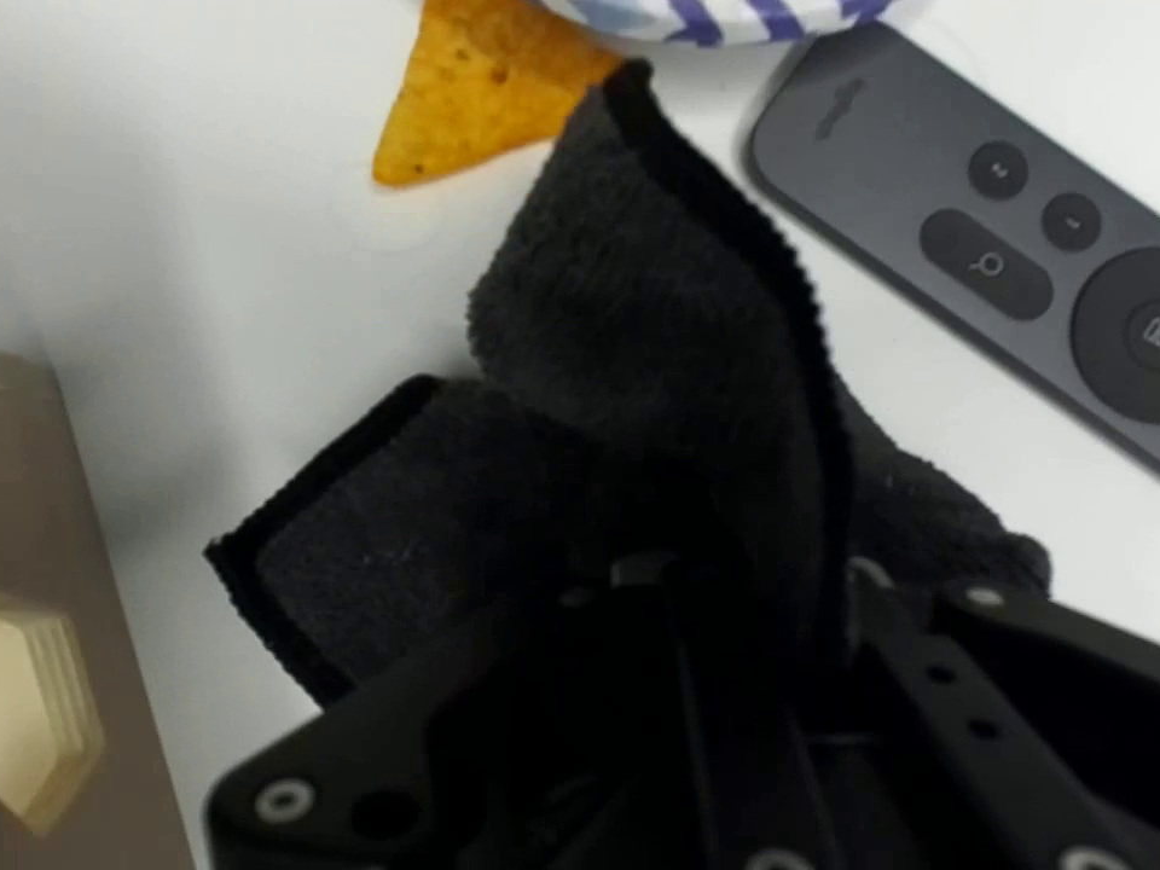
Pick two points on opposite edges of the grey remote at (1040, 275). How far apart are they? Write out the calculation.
True span ≈ 4.8 cm
Opposite edges: (989, 349), (1108, 179)
Span in pixels = √((1108 - 989)² + (349 - 179)²) = 208 px
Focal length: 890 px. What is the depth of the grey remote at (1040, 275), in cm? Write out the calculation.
Depth = focal length · true span / span in pixels = 890 · 4.8 / 208 = 20.5 cm
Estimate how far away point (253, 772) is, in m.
0.09
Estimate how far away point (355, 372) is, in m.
0.20
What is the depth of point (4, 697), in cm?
17.3
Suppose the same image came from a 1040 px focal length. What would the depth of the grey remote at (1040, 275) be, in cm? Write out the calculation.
Depth = focal length · true span / span in pixels = 1040 · 4.8 / 208 = 24.0 cm
